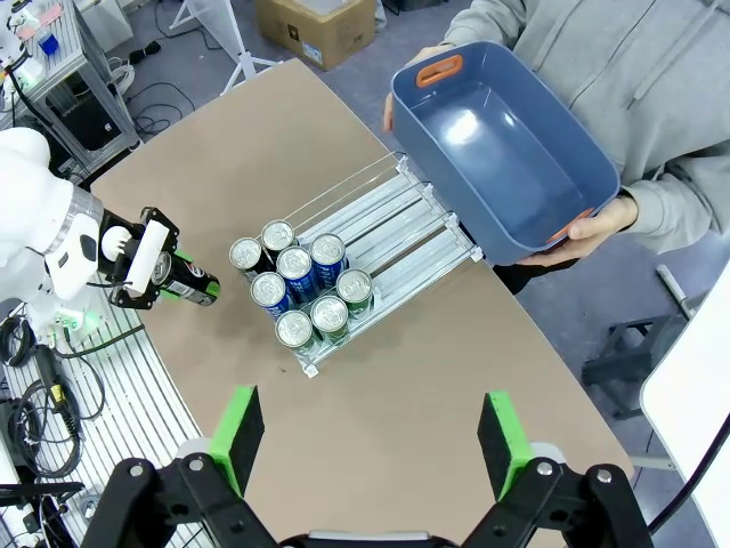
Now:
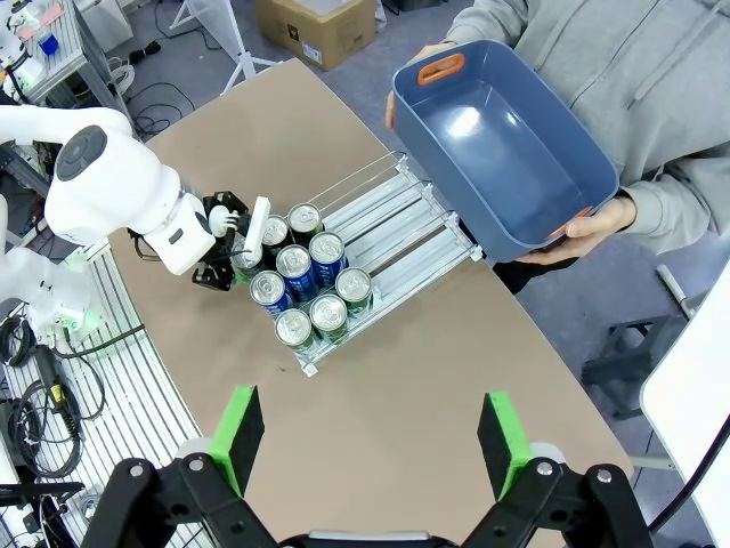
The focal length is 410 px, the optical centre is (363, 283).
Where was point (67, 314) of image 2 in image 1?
[68, 314]
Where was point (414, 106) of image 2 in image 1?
[413, 109]
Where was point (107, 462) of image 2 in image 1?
[107, 462]
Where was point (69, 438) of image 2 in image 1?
[68, 438]
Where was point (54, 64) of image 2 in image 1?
[54, 64]
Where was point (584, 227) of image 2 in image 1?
[586, 229]
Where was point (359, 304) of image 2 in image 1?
[360, 305]
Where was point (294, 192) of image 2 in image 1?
[295, 193]
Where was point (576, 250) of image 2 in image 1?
[578, 251]
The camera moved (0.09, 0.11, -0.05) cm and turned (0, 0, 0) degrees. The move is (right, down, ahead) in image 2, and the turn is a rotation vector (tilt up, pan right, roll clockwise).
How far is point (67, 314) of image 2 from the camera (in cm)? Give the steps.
Match in image 1: (68, 314)
Lens distortion: too large to triangulate
Estimated depth: about 77.8 cm
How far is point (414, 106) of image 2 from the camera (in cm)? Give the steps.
Match in image 1: (413, 109)
Lens distortion: too large to triangulate
Estimated depth: about 57.0 cm
